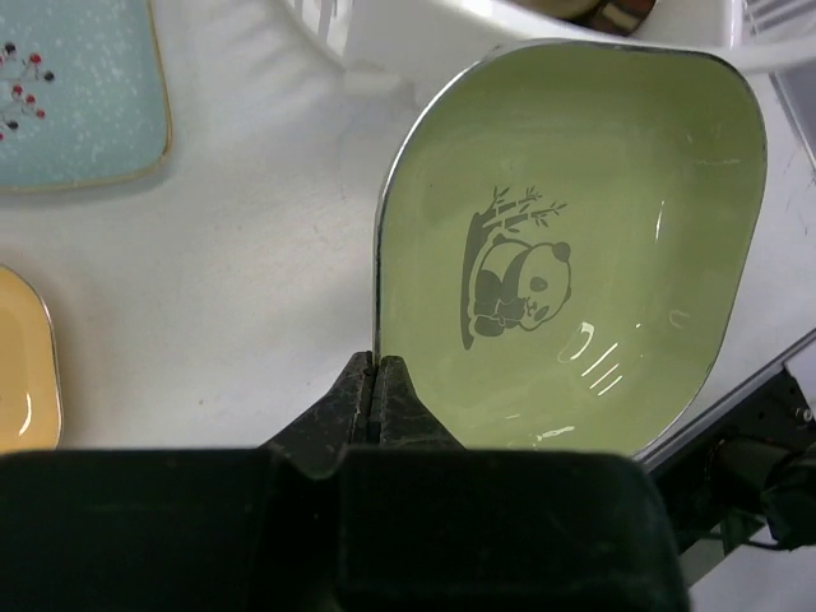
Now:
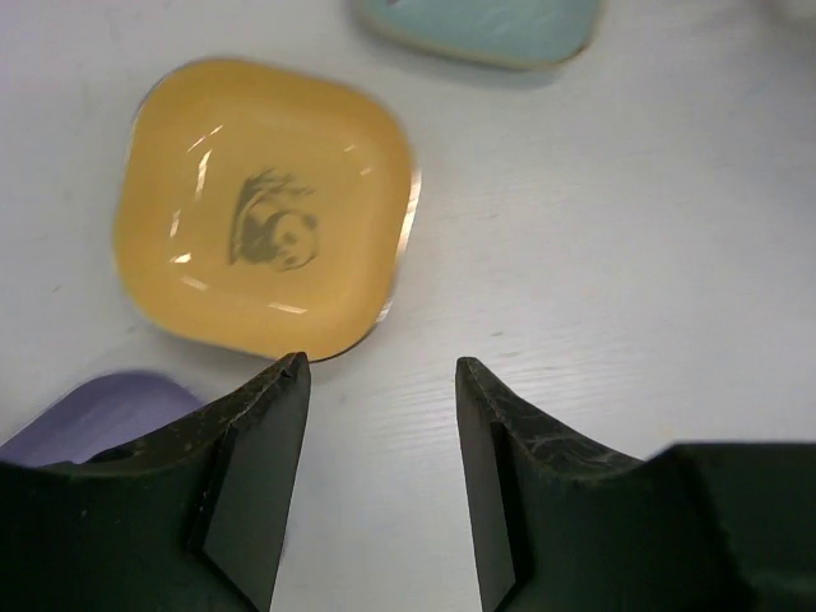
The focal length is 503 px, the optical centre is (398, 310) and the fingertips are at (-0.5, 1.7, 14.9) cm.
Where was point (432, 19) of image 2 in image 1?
[27, 160]
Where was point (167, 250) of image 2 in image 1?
out of view
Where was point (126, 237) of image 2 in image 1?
out of view
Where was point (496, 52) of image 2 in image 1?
[97, 173]
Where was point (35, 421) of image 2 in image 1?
out of view
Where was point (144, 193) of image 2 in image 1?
out of view
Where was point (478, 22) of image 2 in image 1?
[76, 147]
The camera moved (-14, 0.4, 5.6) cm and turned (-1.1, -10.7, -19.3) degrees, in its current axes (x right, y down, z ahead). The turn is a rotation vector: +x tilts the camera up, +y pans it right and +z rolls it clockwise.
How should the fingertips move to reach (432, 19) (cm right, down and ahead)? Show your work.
In image 1: (27, 160)
Lens distortion: small
Corrected for the turn = (27, 160) rotated by (1.1, 10.7, 19.3) degrees = (215, 75)
Shift in x = 215 - 432 = -217 px
Pixels from centre = 215 - 398 = -183 px
Depth = (focal length × move right - pixels from centre × move ahead) / shift = (503 × (-14) - (-183) × 5.6) / (-217) = (-7042 - (-1024.8)) / (-217) = -6017.2 / (-217) = 27.7 cm
Right of the camera ≈ 1.9 cm
Down from the camera ≈ -16.2 cm
Offset = (right, down, depth) - fingertips = (1.9, -16.2, 27.7) - (-0.5, 1.7, 14.9) = (2.4, -17.9, 12.8) cm
If I closed now, would that point be between the fingertips? no
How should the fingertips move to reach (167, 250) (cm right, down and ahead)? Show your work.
In image 1: out of view, so can't triangulate
Estimated depth ≈ 27.2 cm
Right of the camera = (x - centre x) × depth / focal length = (167 - 398) × 27.2 / 503 = -12.5 cm
Down from the camera = (y - centre y) × depth / focal length = (250 - 310) × 27.2 / 503 = -3.2 cm
Offset = (right, down, depth) - fingertips = (-12.5, -3.2, 27.2) - (-0.5, 1.7, 14.9) = (-12.0, -4.9, 12.3) cm
If I closed now, would that point be between the fingertips? no
